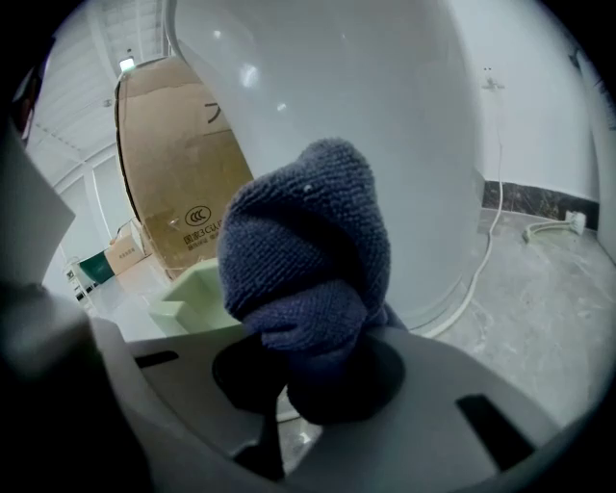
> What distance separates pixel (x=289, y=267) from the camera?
0.062 meters
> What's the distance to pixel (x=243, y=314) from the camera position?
0.064 meters
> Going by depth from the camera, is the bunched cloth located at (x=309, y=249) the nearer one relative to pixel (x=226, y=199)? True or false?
true
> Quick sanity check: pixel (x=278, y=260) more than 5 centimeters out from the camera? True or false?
true
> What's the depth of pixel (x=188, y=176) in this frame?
0.254 meters
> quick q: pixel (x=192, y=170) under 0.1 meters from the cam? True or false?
false
